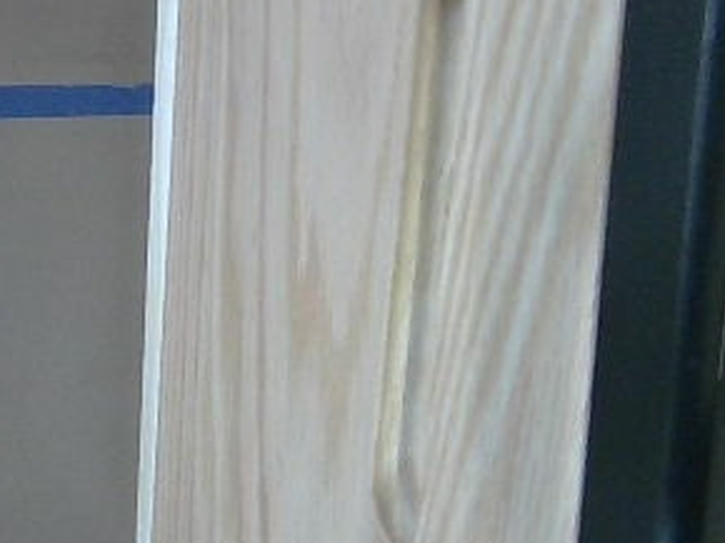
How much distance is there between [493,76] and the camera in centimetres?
21.2

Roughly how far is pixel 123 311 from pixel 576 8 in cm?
21.9

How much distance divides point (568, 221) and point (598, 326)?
5.5cm

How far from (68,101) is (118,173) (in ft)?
0.094

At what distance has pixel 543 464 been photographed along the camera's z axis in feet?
0.693

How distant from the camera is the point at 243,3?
0.297 meters

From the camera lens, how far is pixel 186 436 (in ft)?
1.156

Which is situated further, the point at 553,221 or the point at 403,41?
the point at 403,41

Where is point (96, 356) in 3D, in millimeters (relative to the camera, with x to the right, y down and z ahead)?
(-85, 27, 373)

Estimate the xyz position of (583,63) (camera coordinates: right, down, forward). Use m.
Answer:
(0.036, -0.034, 0.193)

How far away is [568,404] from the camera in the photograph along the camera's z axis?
204 mm

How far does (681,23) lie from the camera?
126 mm

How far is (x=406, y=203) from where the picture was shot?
0.241 meters

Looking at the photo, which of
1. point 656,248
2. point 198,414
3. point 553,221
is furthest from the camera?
point 198,414

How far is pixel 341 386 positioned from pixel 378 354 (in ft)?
0.063

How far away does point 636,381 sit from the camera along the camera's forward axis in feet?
0.458

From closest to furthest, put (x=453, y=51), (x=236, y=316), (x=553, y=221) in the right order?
(x=553, y=221), (x=453, y=51), (x=236, y=316)

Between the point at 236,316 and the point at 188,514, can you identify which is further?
the point at 188,514

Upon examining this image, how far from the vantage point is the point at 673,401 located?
13.5 centimetres

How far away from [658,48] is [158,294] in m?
0.257

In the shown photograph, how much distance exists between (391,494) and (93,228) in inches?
5.82

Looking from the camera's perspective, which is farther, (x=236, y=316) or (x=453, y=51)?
(x=236, y=316)

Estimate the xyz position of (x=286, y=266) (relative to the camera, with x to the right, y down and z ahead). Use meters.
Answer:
(-0.019, -0.001, 0.288)
